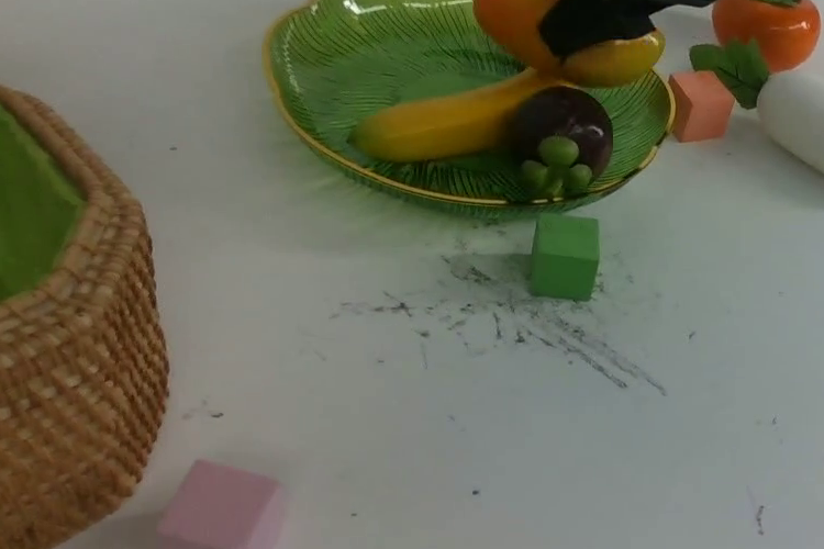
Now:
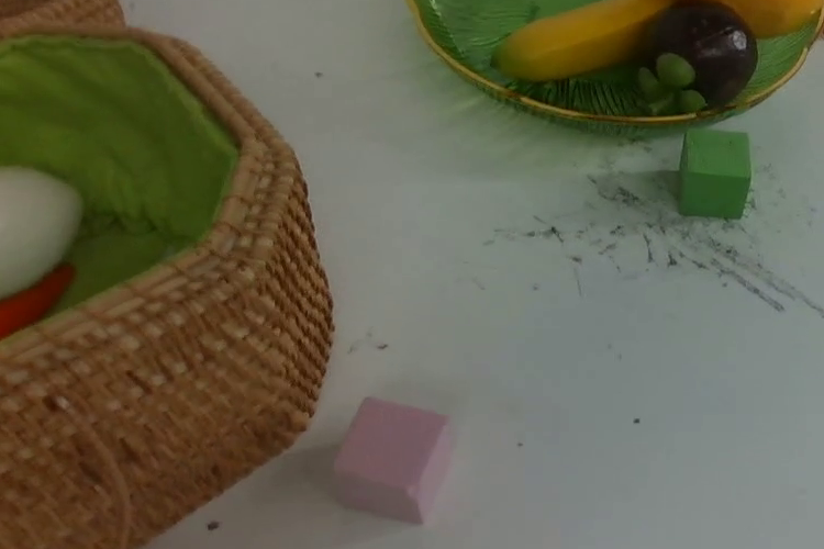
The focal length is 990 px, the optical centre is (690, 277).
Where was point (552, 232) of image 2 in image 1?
[400, 307]
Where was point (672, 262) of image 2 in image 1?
[520, 340]
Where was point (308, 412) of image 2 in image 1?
[135, 476]
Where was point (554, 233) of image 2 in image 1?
[403, 308]
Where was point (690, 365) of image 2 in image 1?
[533, 437]
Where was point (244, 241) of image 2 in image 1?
[83, 288]
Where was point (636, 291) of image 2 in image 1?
[484, 366]
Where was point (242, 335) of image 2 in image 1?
[73, 384]
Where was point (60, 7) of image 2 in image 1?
out of view
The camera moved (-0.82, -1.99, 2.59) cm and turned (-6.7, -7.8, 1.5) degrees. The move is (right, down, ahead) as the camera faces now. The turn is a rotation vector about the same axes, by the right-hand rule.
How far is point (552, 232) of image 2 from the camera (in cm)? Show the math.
In image 1: (400, 307)
Lens distortion: small
Without the rotation = (400, 307) rotated by (6.7, 7.8, -1.5) degrees = (540, 197)
Shift in y = 197 - 232 = -35 px
Pixels from centre = 197 - 277 = -80 px
Depth = (focal length * move down - pixels from centre * move ahead) / shift = (990 * (-1.99) - (-80) * 2.59) / (-35) = (-1970.1 - (-207.2)) / (-35) = -1762.9 / (-35) = 50.4 cm
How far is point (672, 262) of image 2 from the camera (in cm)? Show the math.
In image 1: (520, 340)
Lens distortion: small
Without the rotation = (520, 340) rotated by (6.7, 7.8, -1.5) degrees = (657, 226)
Shift in y = 226 - 262 = -36 px
Pixels from centre = 226 - 277 = -51 px
Depth = (focal length * move down - pixels from centre * move ahead) / shift = (990 * (-1.99) - (-51) * 2.59) / (-36) = (-1970.1 - (-132.09)) / (-36) = -1838.01 / (-36) = 51.1 cm
